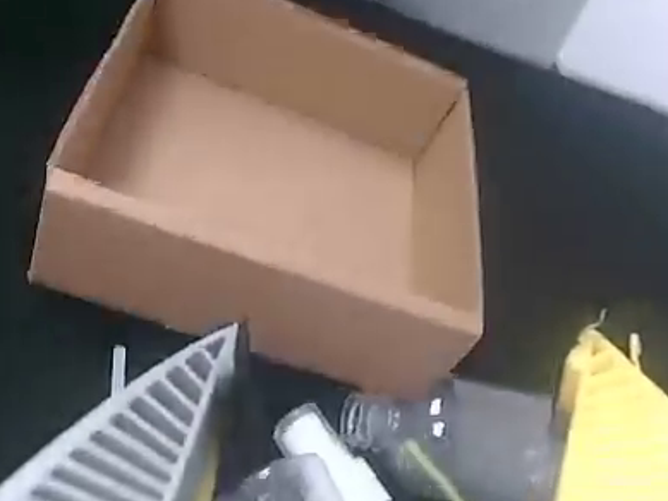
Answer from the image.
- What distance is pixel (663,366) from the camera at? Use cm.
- About 38.9 cm.
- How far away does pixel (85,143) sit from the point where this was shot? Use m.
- About 0.307 m.
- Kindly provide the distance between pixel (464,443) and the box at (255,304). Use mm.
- About 91 mm.
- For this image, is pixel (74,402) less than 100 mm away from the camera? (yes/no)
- No.
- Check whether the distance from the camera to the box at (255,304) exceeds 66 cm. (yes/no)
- No.
